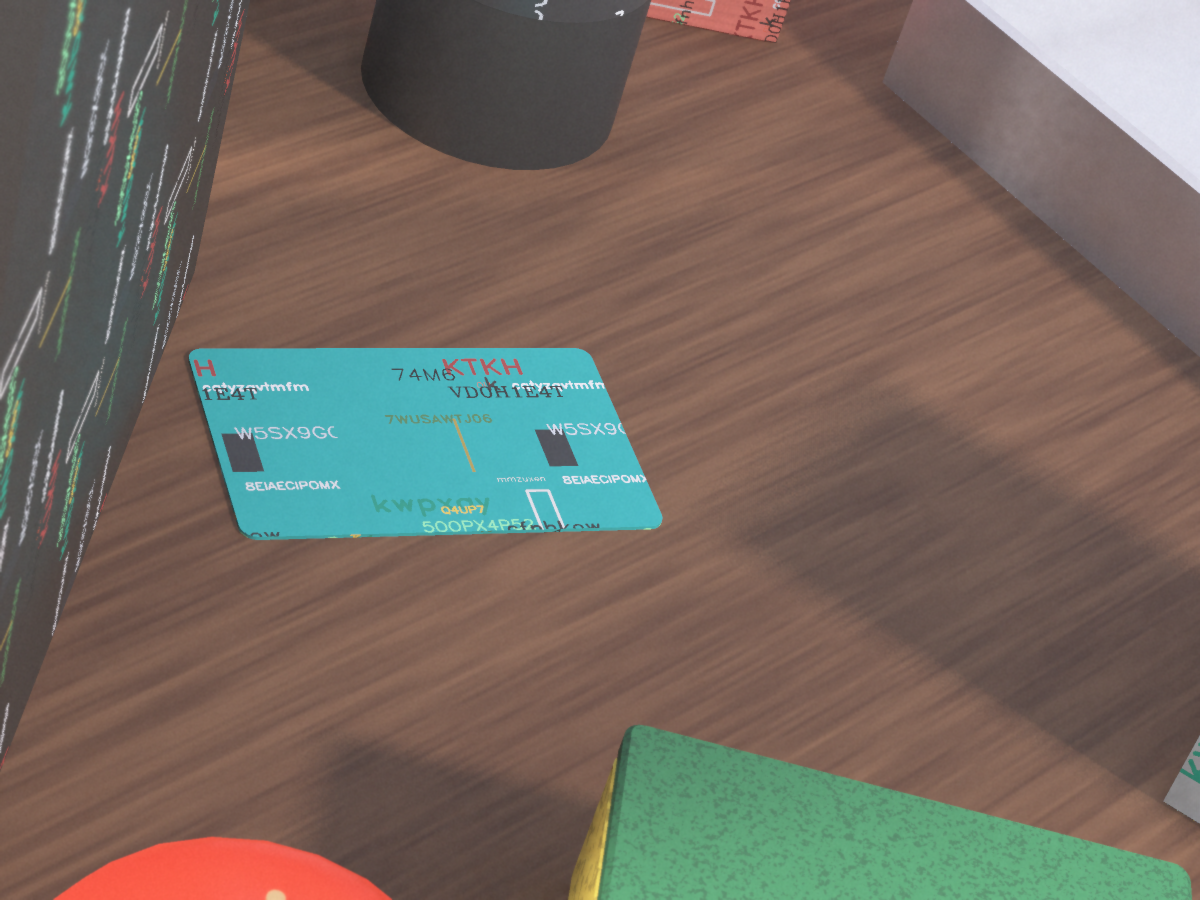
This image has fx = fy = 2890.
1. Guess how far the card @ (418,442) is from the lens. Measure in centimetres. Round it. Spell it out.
fifty-seven centimetres
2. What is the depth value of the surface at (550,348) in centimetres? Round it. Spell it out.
sixty centimetres
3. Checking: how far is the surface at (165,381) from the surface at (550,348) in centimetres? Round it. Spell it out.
eight centimetres
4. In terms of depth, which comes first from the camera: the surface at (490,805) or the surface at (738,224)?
the surface at (490,805)
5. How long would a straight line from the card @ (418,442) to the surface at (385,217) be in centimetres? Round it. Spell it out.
seven centimetres
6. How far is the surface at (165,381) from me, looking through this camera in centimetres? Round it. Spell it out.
fifty-seven centimetres
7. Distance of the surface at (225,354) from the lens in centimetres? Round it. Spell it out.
fifty-eight centimetres
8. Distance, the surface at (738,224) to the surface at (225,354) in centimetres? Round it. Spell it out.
fourteen centimetres
